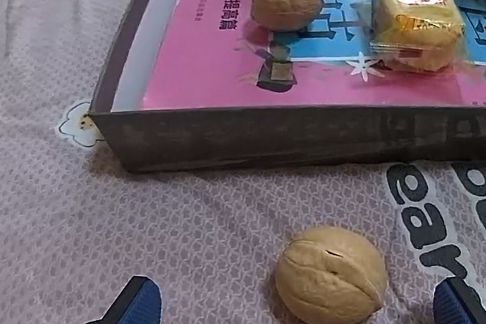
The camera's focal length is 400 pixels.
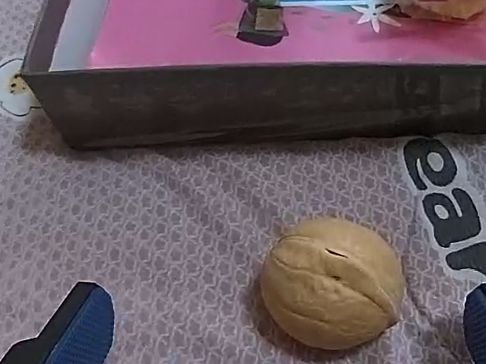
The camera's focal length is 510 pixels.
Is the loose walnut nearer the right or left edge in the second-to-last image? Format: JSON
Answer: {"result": "right"}
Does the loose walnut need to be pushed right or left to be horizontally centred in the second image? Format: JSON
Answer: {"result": "left"}
